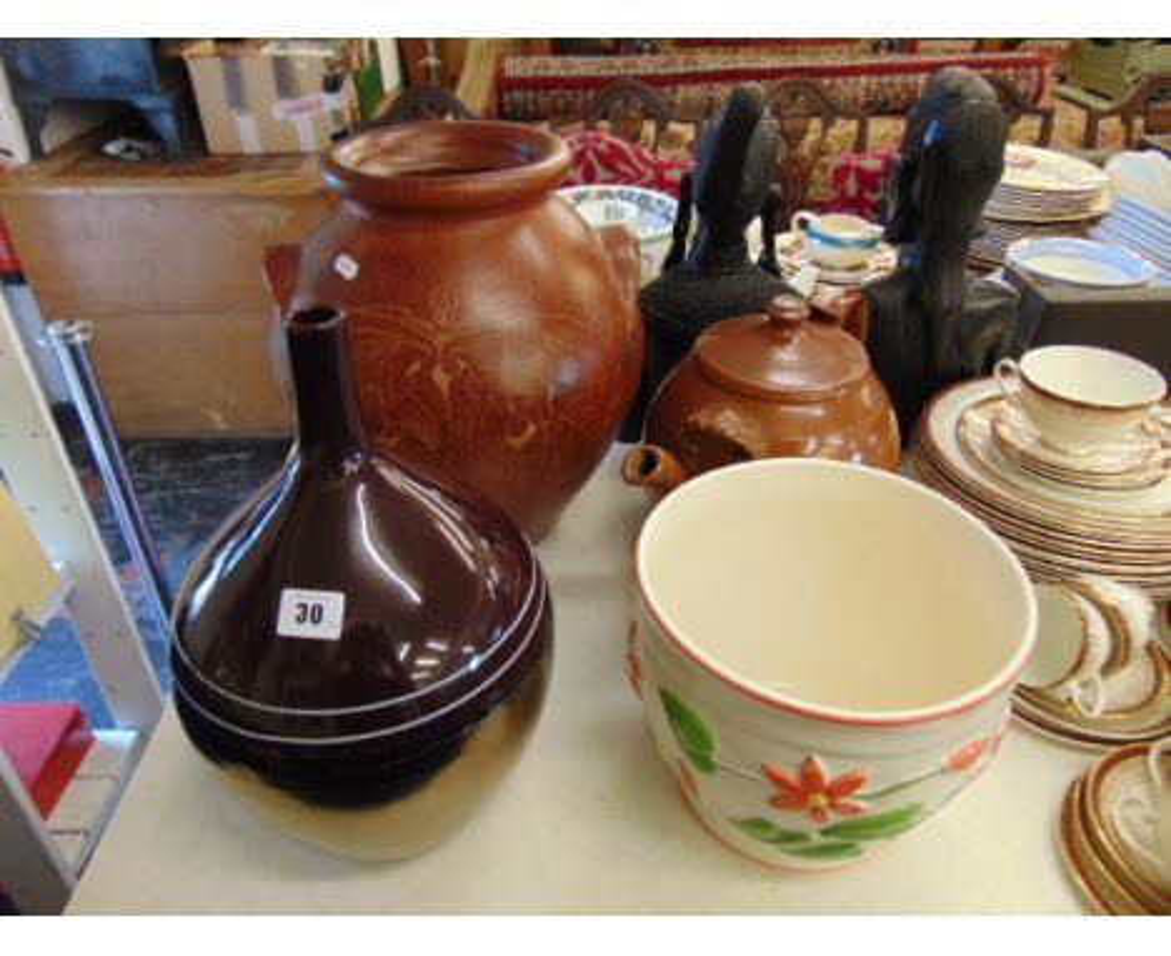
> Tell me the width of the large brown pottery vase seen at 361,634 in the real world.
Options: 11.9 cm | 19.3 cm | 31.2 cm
19.3 cm
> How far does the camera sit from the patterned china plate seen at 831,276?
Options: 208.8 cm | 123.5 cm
123.5 cm
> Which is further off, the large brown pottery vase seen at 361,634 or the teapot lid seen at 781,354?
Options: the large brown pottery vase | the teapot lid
the teapot lid
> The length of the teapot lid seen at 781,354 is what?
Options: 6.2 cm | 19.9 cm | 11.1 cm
11.1 cm
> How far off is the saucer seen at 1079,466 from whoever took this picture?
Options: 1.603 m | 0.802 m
0.802 m
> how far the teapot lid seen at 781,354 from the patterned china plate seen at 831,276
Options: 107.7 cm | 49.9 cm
49.9 cm
